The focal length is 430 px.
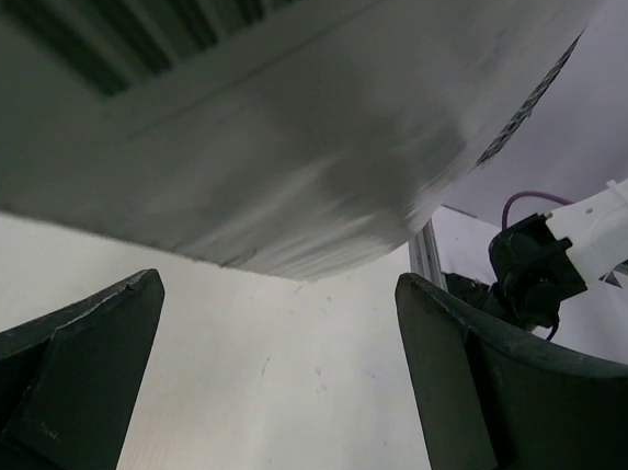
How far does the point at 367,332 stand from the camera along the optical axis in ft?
1.485

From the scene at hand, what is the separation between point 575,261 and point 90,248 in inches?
18.40

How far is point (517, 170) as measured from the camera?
27.79 inches

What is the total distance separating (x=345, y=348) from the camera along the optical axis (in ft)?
1.383

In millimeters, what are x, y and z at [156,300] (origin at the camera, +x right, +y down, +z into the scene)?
(-54, 23, 146)

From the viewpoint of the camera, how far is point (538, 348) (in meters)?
0.083

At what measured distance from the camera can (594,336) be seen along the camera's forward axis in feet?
1.971

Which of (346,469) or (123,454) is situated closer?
(123,454)

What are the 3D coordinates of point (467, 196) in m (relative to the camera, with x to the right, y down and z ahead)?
(0.260, -0.065, 0.744)

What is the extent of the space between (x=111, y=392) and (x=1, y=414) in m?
0.043

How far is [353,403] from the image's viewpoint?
0.373m

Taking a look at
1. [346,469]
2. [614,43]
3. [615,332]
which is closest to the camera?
[346,469]

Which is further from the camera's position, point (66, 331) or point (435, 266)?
point (435, 266)

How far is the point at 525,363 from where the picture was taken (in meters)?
0.073

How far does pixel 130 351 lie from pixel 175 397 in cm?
23.2

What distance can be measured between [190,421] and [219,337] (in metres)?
0.081

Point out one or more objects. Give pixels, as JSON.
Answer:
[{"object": "booklet", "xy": [280, 130]}]

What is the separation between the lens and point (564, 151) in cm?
67.4
